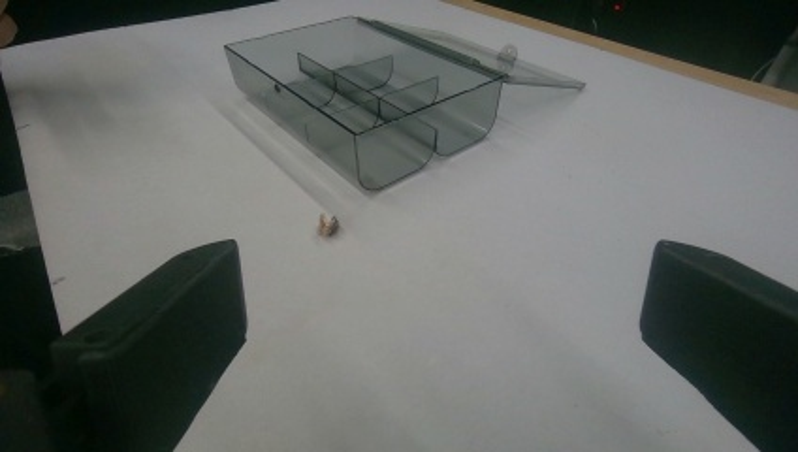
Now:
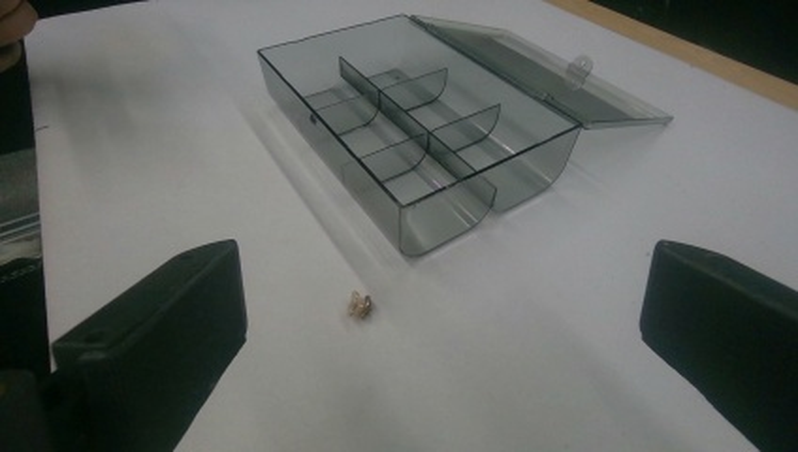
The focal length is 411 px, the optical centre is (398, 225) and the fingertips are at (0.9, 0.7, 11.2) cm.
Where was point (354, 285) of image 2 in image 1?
[321, 212]
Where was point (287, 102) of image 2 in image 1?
[253, 86]
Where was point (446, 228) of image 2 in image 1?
[399, 166]
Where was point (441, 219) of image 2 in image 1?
[392, 158]
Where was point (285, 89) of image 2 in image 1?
[252, 71]
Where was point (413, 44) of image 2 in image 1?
[361, 41]
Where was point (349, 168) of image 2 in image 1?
[311, 123]
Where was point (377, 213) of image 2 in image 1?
[338, 162]
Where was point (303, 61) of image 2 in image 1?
[267, 56]
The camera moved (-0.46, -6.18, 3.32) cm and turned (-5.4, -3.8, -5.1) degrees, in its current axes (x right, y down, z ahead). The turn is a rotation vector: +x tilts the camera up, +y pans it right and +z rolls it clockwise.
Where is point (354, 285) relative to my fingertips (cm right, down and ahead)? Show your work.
Same point in image 1: (321, 212)
Lens distortion: small
Corrected for the turn = (321, 212) rotated by (5.4, 3.8, 5.1) degrees = (352, 168)
Disparity in y = 168 - 285 = -117 px
Pixels from centre = 168 - 225 = -57 px
Depth = (focal length × move down - pixels from centre × move ahead) / disparity = (411 × (-6.18) - (-57) × 3.32) / (-117) = (-2539.98 - (-189.24)) / (-117) = -2350.74 / (-117) = 20.1 cm
Right of the camera = (x - centre x) × depth / focal length = (354 - 398) × 20.1 / 411 = -2.2 cm
Down from the camera = (y - centre y) × depth / focal length = (285 - 225) × 20.1 / 411 = 2.9 cm
From the fingertips = (right, down, depth) - fingertips = (-2.2, 2.9, 20.1) - (0.9, 0.7, 11.2) = (-3.1, 2.2, 8.9) cm
Is that point where the fingertips would close? no
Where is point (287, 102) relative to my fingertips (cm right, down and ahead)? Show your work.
Same point in image 1: (253, 86)
Lens distortion: small
Corrected for the turn = (253, 86) rotated by (5.4, 3.8, 5.1) degrees = (293, 33)
Disparity in y = 33 - 102 = -69 px
Pixels from centre = 33 - 225 = -192 px
Depth = (focal length × move down - pixels from centre × move ahead) / disparity = (411 × (-6.18) - (-192) × 3.32) / (-69) = (-2539.98 - (-637.44)) / (-69) = -1902.54 / (-69) = 27.6 cm
Right of the camera = (x - centre x) × depth / focal length = (287 - 398) × 27.6 / 411 = -7.5 cm
Down from the camera = (y - centre y) × depth / focal length = (102 - 225) × 27.6 / 411 = -8.3 cm
From the fingertips = (right, down, depth) - fingertips = (-7.5, -8.3, 27.6) - (0.9, 0.7, 11.2) = (-8.4, -9.0, 16.4) cm
Is that point where the fingertips would close? no
